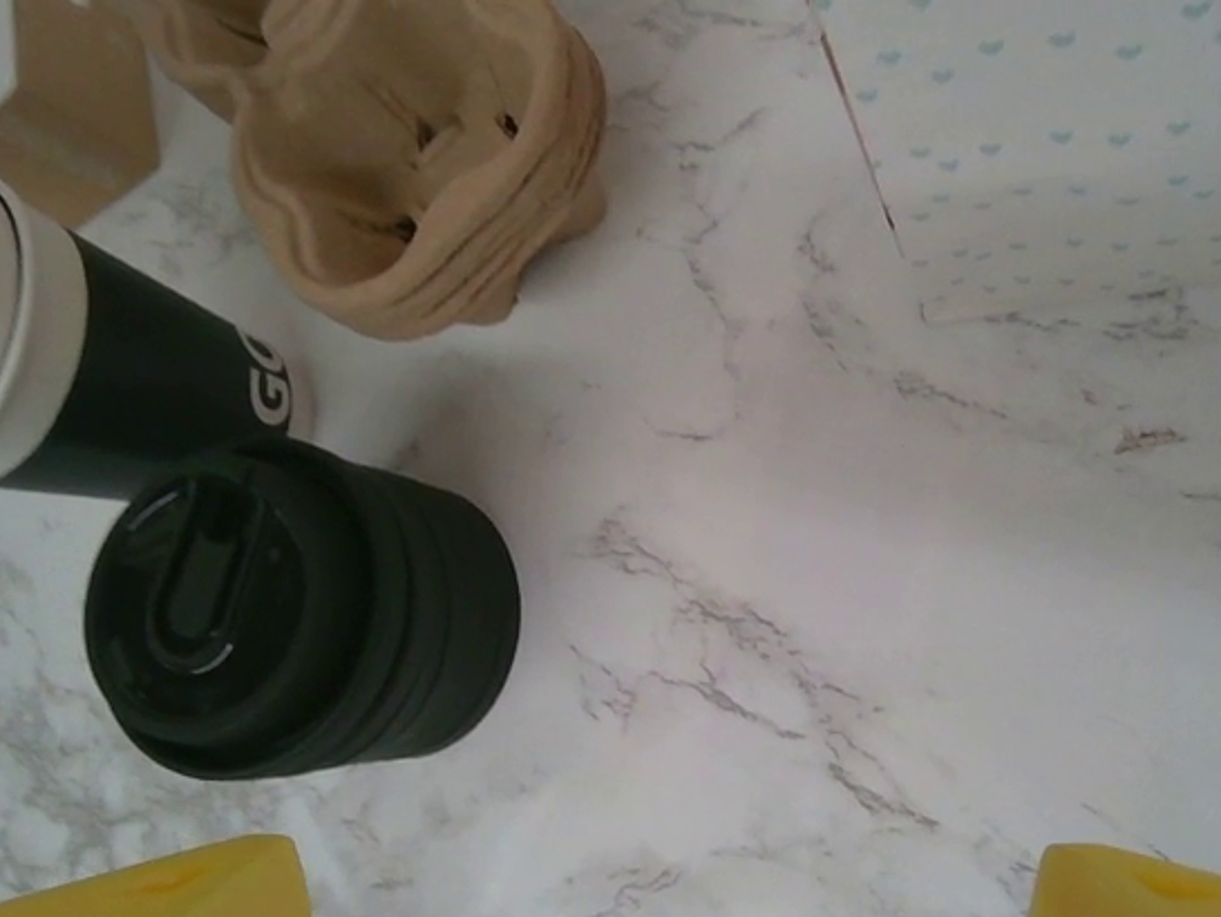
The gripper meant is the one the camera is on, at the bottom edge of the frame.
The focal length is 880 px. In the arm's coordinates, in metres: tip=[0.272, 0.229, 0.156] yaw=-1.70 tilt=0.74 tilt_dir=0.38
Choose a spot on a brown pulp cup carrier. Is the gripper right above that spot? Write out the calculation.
Brown pulp cup carrier: pixel (419, 135)
Where the gripper would land: (905, 792)
Error right in the picture: about -0.137 m
Error up in the picture: about 0.204 m
Picture right, in the arm's axes = (cos(yaw), sin(yaw)) = (cos(-1.70), sin(-1.70)) = (-0.129, -0.992)
Picture up, in the arm's axes = (-sin(yaw), cos(yaw)) = (0.992, -0.129)
Move = error right * picture right + error up * picture up = -0.137 * (-0.129, -0.992) + 0.204 * (0.992, -0.129) = (0.220, 0.110) m
New position = tip + move = (0.272, 0.229) + (0.220, 0.110) = (0.492, 0.339) m
Length of the move = sqrt(0.220^2 + 0.110^2) = 0.246 m
Lined up (within 0.02 m)? 0.246 >= 0.02, so no
